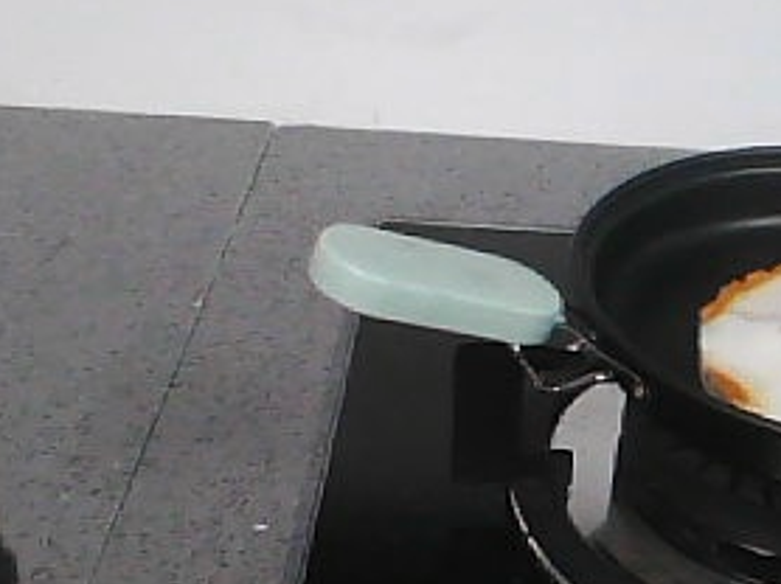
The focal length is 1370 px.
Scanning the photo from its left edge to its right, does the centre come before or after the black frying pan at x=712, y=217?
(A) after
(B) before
(B)
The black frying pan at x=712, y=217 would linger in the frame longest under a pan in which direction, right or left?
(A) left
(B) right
(B)
